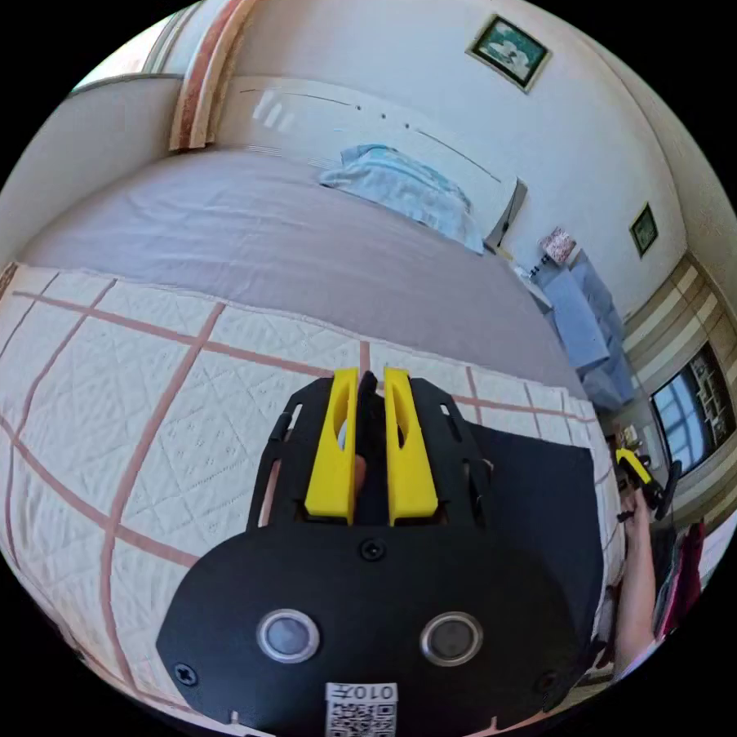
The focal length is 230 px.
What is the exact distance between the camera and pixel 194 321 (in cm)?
21.7

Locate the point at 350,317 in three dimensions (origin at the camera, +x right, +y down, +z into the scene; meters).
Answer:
(-0.026, -0.072, 0.323)

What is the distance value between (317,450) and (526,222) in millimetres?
2008

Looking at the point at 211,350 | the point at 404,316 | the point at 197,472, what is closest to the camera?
the point at 197,472

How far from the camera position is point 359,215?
0.621 meters

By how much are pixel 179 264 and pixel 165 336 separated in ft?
0.486

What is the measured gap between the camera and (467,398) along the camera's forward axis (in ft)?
1.077

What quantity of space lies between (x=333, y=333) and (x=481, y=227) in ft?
5.007

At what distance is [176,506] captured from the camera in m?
0.121

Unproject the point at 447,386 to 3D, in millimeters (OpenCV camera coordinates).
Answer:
(116, 26, 324)

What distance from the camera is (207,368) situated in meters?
0.197

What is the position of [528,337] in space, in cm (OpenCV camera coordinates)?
(49.9, -9.9, 61.4)

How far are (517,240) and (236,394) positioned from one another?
1.988m

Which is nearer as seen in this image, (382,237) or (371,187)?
(382,237)

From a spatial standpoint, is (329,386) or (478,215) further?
(478,215)

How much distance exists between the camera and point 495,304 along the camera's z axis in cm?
62.9

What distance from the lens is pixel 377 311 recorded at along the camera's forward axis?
358 mm

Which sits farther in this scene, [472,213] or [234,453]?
[472,213]

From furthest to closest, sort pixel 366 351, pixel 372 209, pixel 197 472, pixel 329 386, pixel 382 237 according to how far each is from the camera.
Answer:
pixel 372 209
pixel 382 237
pixel 366 351
pixel 197 472
pixel 329 386

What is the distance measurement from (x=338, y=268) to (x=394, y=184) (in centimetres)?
73.9

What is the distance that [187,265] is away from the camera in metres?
0.258

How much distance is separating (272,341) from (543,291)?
208.5 centimetres

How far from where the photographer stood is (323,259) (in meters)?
0.387
